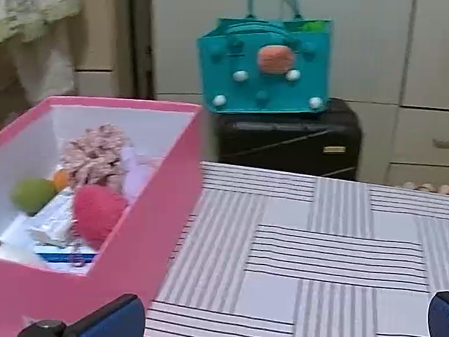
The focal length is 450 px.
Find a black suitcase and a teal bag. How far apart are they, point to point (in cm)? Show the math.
Black suitcase: pixel (323, 144), depth ≈ 103.5 cm
Teal bag: pixel (260, 65), depth ≈ 93.6 cm
Offset in the image plane ≈ 21.4 cm
Depth offset = 103.5 − 93.6 = 9.9 cm
Total distance = √(offset in the image plane² + depth offset²) = √(21.4² + 9.9²) = 23.6 cm
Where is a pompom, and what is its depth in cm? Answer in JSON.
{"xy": [99, 206], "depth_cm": 38.8}
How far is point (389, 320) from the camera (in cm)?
37.3
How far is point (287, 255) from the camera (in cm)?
44.1
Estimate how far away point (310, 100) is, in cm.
101.6
